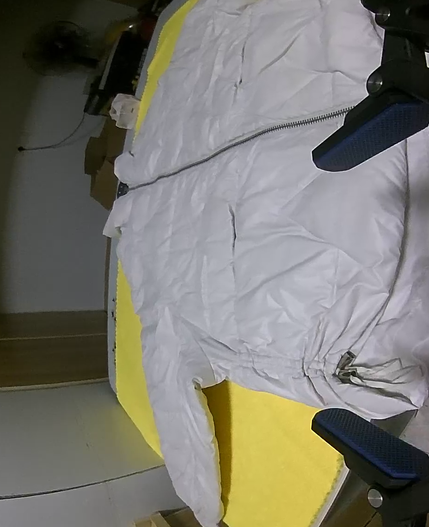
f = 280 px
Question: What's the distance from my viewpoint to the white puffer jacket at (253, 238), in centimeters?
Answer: 29.7

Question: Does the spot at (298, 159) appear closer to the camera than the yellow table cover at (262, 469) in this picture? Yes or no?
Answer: Yes

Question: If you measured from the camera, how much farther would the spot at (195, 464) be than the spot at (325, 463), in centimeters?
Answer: 13.8

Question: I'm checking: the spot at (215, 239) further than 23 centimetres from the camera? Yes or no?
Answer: Yes

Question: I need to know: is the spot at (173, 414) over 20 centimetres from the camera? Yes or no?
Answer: Yes

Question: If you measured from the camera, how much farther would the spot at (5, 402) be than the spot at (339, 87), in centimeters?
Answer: 41.5

